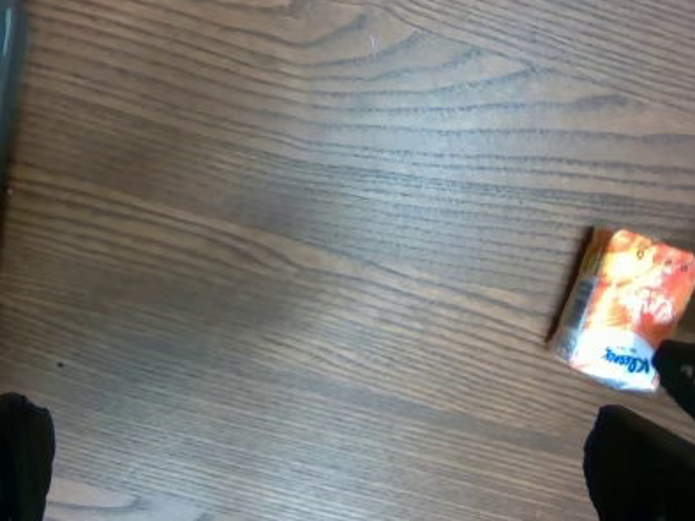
Operator: Tell me the along-axis distance from the gripper's tips to the orange box seen at (637,276). Round it.
Robot: Estimated 18 cm.
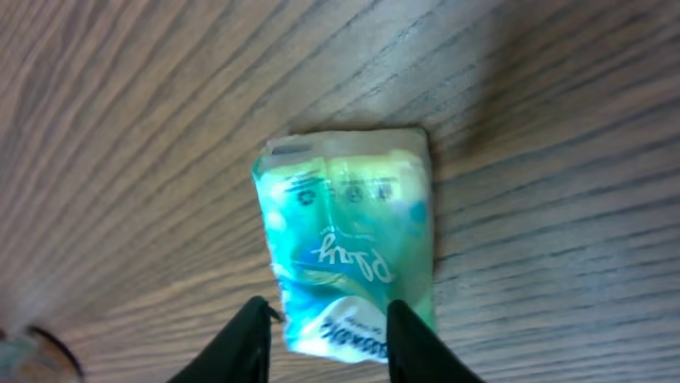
Operator: Tell me the along-axis distance from the gripper's tips to the packet seen at (343,180). Round it.
Robot: Estimated 2 cm.
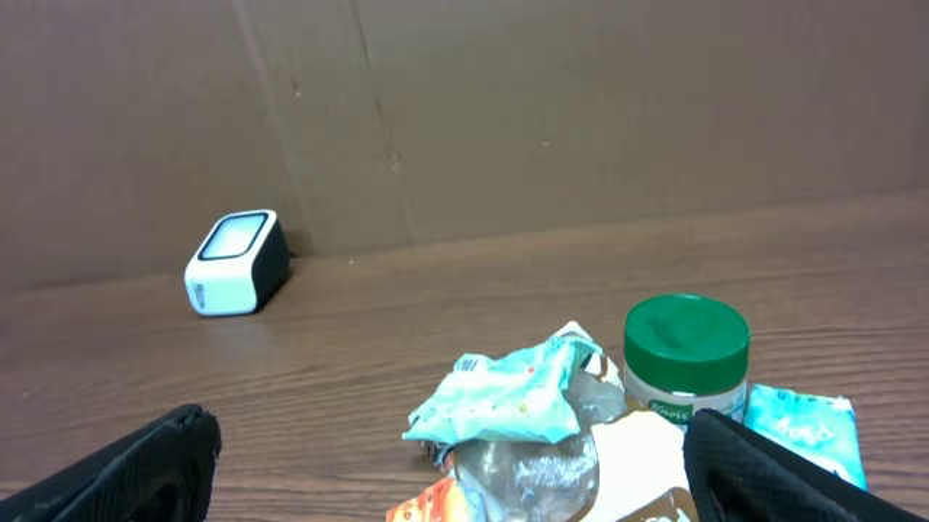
Operator: Tell me the along-axis distance from the gripper's tips to the teal packet seen at (804,421). Round it.
Robot: Estimated 13 cm.
